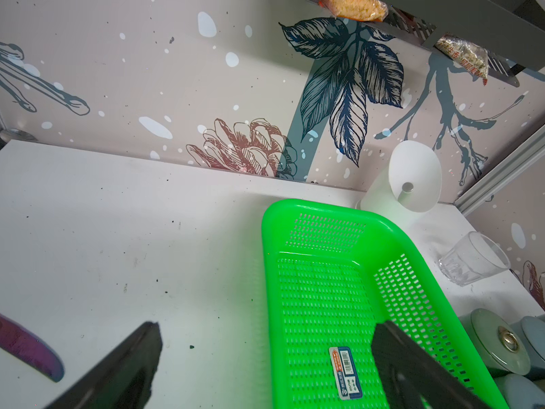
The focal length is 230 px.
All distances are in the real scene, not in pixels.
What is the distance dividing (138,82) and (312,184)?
434 millimetres

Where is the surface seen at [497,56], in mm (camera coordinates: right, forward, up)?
(347, 356, 214)

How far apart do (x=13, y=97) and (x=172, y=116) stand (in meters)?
0.257

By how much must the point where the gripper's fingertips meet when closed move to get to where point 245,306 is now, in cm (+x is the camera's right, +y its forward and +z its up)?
(-3.8, 23.4, -8.8)

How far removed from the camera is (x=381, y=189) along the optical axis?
46.0 centimetres

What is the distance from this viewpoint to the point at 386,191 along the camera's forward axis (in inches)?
17.57

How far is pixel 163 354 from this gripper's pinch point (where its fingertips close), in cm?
24.0

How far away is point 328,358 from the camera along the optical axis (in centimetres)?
31.4

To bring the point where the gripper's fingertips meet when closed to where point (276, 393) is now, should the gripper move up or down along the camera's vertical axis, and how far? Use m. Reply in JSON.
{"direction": "down", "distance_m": 0.101}

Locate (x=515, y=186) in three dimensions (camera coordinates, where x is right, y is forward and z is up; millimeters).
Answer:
(699, 670, 49)

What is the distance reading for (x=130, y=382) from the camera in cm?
7.5

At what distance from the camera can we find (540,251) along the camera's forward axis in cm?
61.4

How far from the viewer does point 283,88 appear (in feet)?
1.505

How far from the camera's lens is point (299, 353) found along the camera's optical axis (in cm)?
30.7

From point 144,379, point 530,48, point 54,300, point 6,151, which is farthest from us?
point 6,151

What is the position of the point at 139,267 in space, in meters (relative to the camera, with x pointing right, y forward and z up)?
(-0.186, 0.320, -0.082)

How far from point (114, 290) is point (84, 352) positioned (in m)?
0.066

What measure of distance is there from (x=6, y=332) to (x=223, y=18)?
47.4cm

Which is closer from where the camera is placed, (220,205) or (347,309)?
(347,309)

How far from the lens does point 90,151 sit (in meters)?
0.425

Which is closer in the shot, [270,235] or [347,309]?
[270,235]

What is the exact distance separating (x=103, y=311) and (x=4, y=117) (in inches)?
15.87

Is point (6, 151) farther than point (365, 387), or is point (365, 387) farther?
point (6, 151)

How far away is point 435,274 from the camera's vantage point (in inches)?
19.62

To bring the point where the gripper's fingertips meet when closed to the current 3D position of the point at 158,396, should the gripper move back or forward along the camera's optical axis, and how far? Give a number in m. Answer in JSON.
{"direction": "forward", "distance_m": 0.147}

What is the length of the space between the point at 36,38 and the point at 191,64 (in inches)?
8.95

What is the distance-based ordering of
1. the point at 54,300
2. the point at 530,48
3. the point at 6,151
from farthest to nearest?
the point at 6,151 > the point at 530,48 > the point at 54,300
